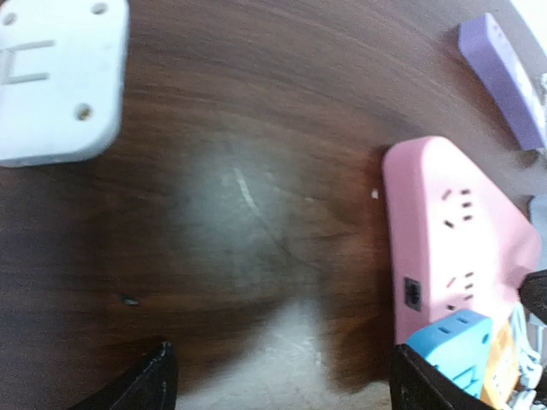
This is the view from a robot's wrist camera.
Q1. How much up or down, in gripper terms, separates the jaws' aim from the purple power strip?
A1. 14.1 centimetres up

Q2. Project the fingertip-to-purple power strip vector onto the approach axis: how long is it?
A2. 14.6 centimetres

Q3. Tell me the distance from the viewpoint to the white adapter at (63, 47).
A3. 6.5 centimetres

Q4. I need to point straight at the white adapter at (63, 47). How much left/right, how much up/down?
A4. 7.3 centimetres left / 11.0 centimetres up

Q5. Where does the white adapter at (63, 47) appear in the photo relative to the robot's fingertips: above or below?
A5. above

